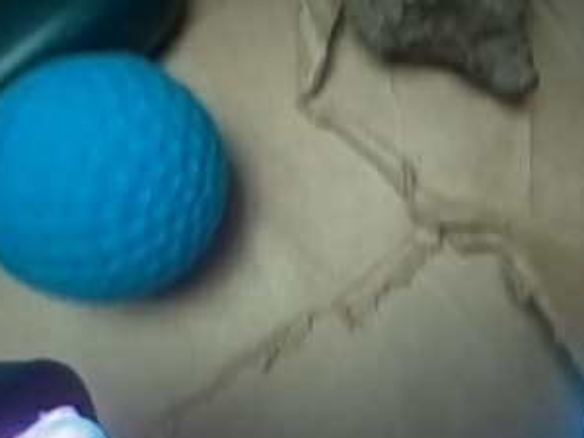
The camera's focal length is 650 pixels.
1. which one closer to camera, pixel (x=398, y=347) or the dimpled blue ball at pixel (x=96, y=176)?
dimpled blue ball at pixel (x=96, y=176)
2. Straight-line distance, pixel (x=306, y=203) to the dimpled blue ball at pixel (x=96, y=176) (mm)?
47
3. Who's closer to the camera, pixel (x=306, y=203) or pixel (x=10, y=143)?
pixel (x=10, y=143)
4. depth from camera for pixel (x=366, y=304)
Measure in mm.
122
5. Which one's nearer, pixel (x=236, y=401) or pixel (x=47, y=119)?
pixel (x=47, y=119)
